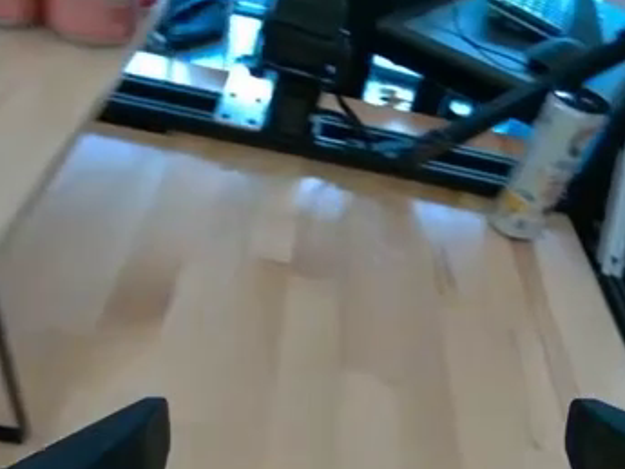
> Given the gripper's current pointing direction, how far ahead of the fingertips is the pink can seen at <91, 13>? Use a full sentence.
To be level with the pink can seen at <91, 13>, the gripper must still advance 37.5 cm.
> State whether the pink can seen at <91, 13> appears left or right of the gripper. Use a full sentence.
To line up with the pink can seen at <91, 13>, the gripper must shift left.
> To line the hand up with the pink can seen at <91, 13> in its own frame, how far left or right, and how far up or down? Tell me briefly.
Shift 17.1 cm left and 12.0 cm up.
